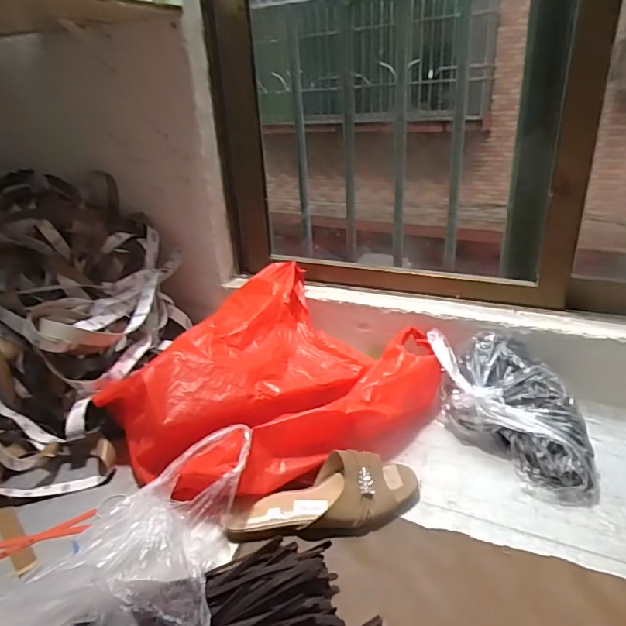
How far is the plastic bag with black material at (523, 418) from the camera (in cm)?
68.4
